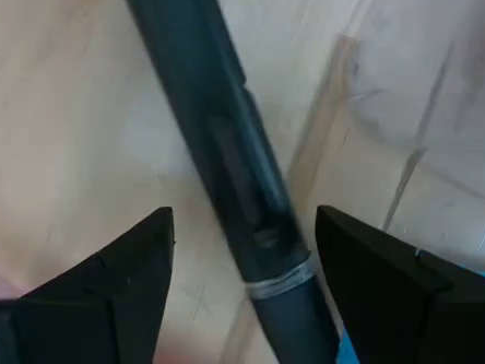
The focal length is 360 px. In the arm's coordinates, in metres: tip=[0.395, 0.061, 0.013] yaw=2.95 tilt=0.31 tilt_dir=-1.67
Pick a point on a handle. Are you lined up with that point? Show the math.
Handle: pixel (221, 178)
Going straight down, the gripper lands at: (250, 216)
Error right in the picture ~ -0.011 m
Error up in the picture ~ 0.013 m
Picture right, in the arm's axes = (cos(yaw), sin(yaw)) = (cos(2.95), sin(2.95)) = (-0.982, 0.190)
Picture up, in the arm's axes = (-sin(yaw), cos(yaw)) = (-0.190, -0.982)
Move = error right * picture right + error up * picture up = -0.011 * (-0.982, 0.190) + 0.013 * (-0.190, -0.982) = (0.008, -0.015) m
Target = tip + move = (0.395, 0.061) + (0.008, -0.015) = (0.403, 0.046) m
Length of the move = sqrt(0.008**2 + (-0.015)**2) = 0.017 m
Lined up (within 0.02 m)? 0.017 < 0.02, so yes
